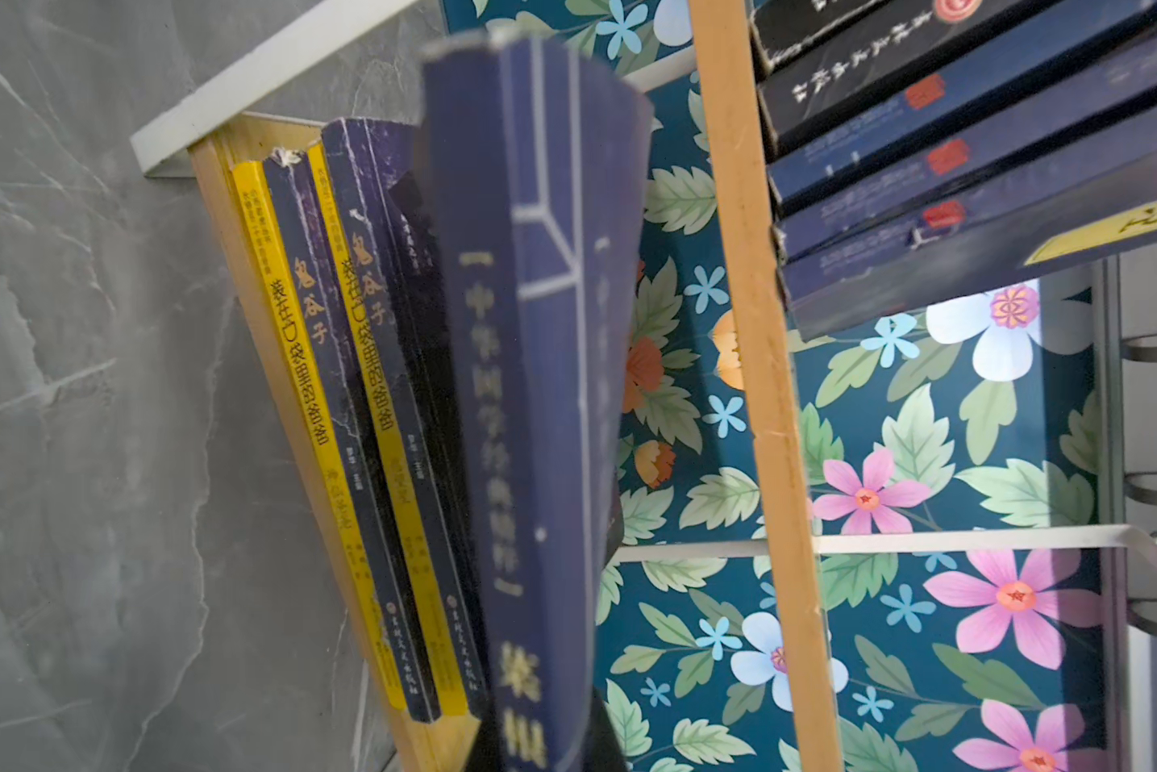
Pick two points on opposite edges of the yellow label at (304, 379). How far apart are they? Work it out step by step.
True size ≈ 20.6 cm
Edge pixels: (245, 163), (395, 707)
Size in the image = √((395 − 245)² + (707 − 163)²) = 564 px
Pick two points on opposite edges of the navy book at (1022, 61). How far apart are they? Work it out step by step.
True size ≈ 1.2 cm
Edge pixels: (1006, 32), (1036, 86)
Size in the image = √((1036 − 1006)² + (86 − 32)²) = 62 px
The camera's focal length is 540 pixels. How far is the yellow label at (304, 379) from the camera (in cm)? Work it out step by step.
Depth = focal length × true size ÷ size in the image = 540 × 20.6 ÷ 564 = 19.7 cm
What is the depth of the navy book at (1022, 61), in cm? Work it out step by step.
Depth = focal length × true size ÷ size in the image = 540 × 1.2 ÷ 62 = 10.5 cm
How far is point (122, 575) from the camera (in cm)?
18.1
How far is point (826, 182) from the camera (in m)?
0.125
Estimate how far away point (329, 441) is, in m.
0.206
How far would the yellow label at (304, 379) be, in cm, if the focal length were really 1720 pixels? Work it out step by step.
Depth = focal length × true size ÷ size in the image = 1720 × 20.6 ÷ 564 = 62.8 cm
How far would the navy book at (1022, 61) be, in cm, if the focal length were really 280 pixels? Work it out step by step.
Depth = focal length × true size ÷ size in the image = 280 × 1.2 ÷ 62 = 5.4 cm
